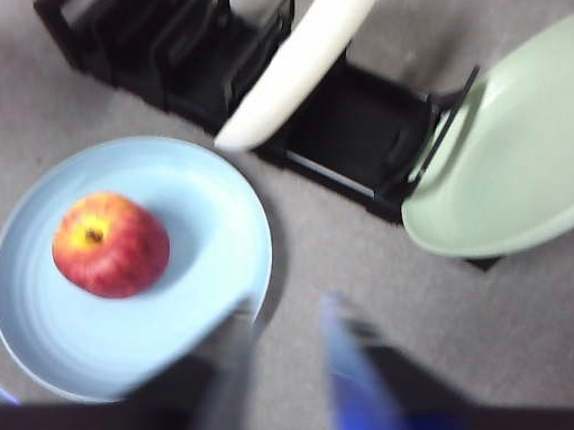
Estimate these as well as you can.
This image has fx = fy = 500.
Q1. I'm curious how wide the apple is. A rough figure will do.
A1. 0.07 m

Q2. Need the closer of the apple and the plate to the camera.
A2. the apple

